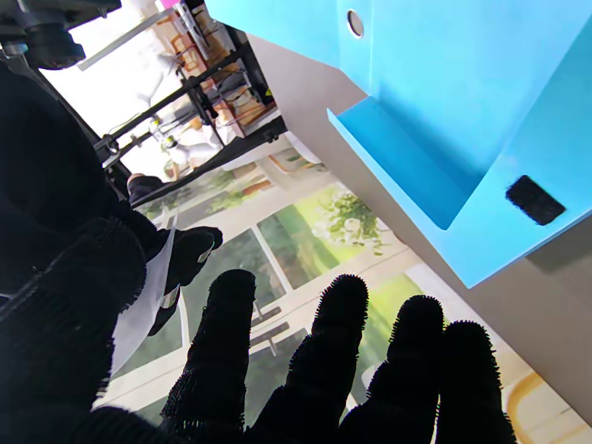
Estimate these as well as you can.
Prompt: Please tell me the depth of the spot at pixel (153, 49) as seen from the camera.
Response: 191 cm

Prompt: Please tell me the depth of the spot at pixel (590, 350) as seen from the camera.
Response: 29 cm

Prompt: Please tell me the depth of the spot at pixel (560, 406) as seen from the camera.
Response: 37 cm

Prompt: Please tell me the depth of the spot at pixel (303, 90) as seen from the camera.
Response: 63 cm

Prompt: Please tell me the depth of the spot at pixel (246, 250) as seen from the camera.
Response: 67 cm

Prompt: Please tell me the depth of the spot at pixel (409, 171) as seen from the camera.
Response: 33 cm

